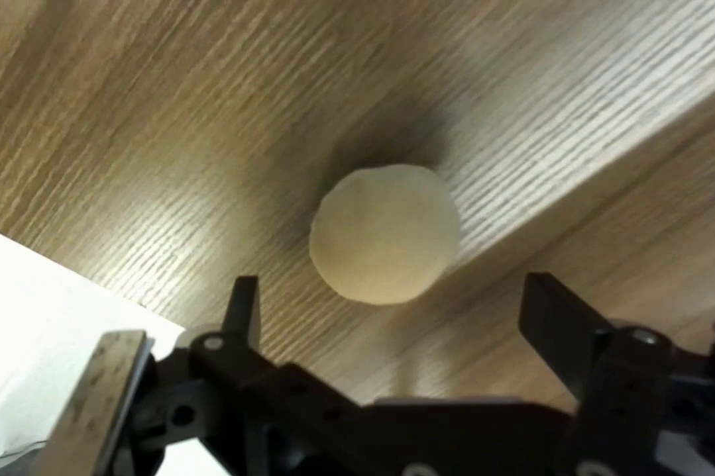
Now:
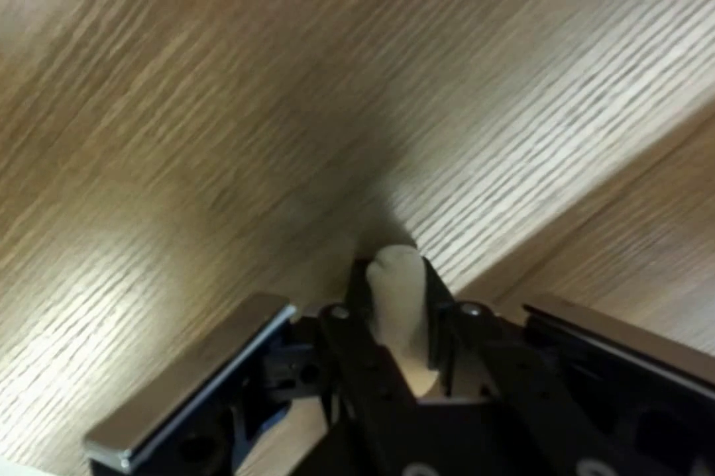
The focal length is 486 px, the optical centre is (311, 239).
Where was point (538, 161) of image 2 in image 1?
out of view
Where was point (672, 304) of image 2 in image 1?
out of view
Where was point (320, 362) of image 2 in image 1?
on the gripper
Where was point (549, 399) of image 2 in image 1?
on the gripper
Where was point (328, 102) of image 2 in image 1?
out of view
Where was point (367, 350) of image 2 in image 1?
on the gripper
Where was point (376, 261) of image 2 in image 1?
moved
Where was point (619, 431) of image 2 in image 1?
on the gripper
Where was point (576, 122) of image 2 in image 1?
out of view
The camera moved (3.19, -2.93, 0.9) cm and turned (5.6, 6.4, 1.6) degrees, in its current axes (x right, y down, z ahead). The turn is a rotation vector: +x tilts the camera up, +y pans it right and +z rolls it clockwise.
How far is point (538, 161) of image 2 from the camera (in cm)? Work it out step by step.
In image 1: out of view, so can't triangulate
Estimated depth ~ 16.2 cm
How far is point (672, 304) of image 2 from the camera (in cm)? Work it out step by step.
In image 1: out of view, so can't triangulate
Estimated depth ~ 20.6 cm
